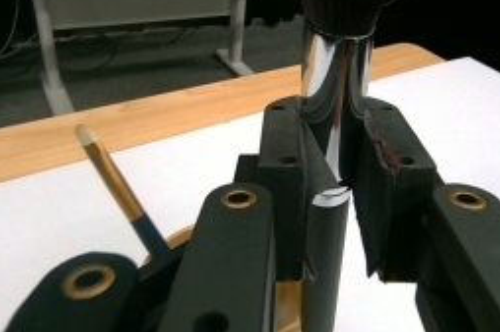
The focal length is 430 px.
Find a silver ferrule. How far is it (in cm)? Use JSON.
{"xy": [335, 55], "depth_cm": 8.3}
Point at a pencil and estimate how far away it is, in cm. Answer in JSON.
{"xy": [119, 187], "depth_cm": 17.0}
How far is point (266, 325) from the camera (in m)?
0.050
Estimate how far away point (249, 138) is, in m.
0.384
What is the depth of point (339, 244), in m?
0.095
